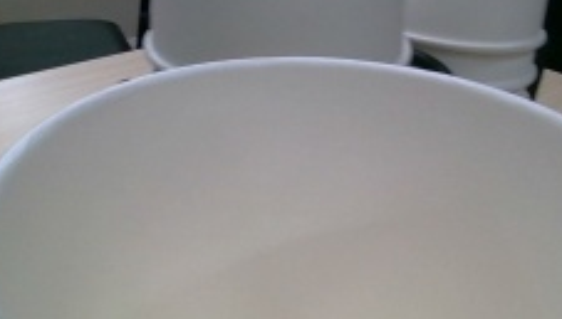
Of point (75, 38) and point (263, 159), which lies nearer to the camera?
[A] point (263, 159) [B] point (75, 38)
A
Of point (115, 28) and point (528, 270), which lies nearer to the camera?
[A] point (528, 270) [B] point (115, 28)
A
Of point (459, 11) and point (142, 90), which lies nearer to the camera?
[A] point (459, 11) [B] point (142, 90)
B
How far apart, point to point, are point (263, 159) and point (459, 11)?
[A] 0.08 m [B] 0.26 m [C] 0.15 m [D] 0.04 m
C
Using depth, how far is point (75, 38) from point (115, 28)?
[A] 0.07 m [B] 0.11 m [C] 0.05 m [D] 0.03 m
B
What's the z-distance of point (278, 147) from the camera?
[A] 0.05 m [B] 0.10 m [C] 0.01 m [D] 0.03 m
B
